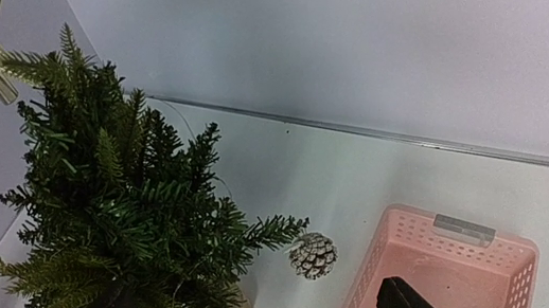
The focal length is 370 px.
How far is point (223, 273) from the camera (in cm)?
22.6
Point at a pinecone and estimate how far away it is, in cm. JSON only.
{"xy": [313, 255], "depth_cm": 29.4}
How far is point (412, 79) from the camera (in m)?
0.53
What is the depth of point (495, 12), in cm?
39.0
